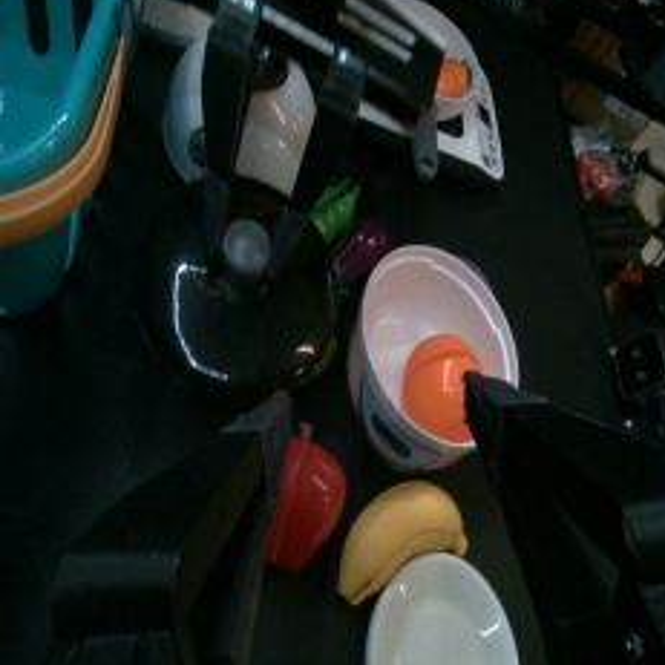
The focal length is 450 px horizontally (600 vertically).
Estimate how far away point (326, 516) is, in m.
0.232
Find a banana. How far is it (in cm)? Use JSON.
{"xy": [404, 522], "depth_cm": 25.9}
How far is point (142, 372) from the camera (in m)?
0.264
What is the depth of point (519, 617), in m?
0.296
